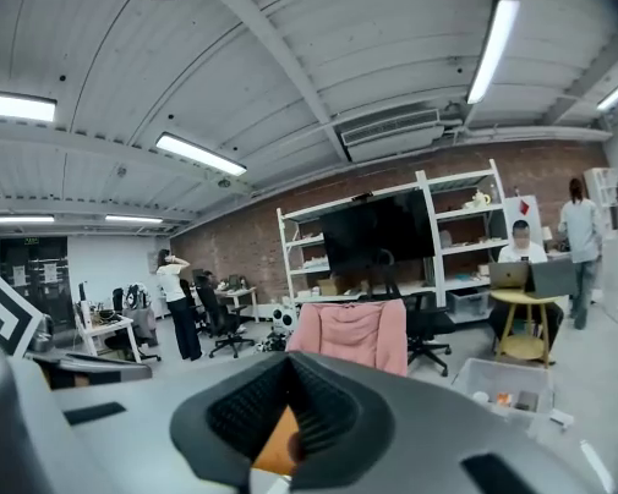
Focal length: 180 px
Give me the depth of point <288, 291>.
approx. 3.34 meters
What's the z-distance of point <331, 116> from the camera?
approx. 2.07 meters
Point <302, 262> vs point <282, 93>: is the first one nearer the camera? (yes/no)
no
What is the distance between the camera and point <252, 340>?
approx. 2.40 meters
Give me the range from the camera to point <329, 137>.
approx. 2.25 meters
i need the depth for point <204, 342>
approx. 2.49 meters
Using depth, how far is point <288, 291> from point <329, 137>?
approx. 2.61 meters
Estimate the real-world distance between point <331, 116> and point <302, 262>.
approx. 2.24 meters
